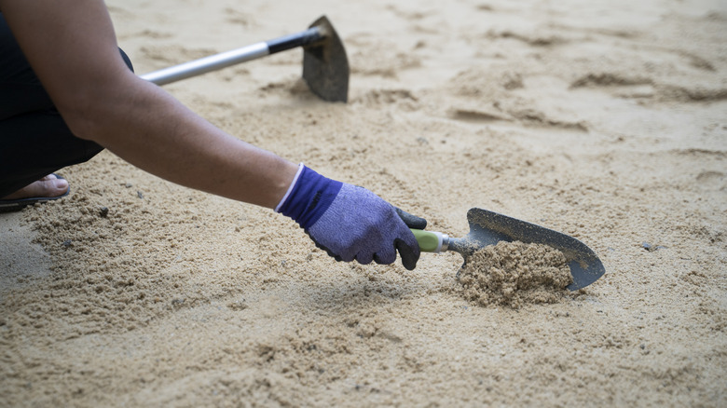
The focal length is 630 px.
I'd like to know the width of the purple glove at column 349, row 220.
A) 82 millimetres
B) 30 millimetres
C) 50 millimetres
A) 82 millimetres

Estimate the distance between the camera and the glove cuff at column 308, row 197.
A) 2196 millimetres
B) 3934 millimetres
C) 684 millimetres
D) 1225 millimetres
C) 684 millimetres

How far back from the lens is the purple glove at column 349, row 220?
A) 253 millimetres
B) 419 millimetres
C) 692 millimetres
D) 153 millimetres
C) 692 millimetres

